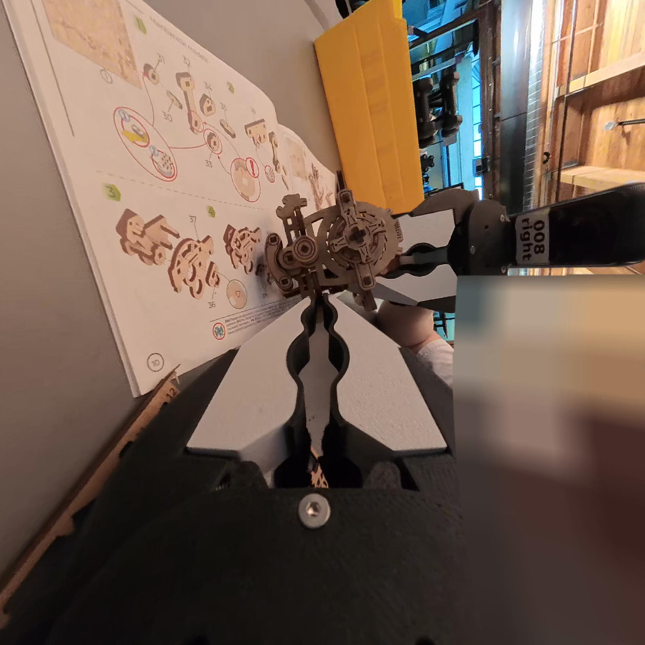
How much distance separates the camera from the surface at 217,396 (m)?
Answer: 0.078 m.
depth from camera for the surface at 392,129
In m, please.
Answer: 0.337 m.
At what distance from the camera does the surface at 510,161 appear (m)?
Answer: 4.833 m.
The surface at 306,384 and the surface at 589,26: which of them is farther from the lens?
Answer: The surface at 589,26.
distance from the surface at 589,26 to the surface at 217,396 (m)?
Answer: 6.711 m.
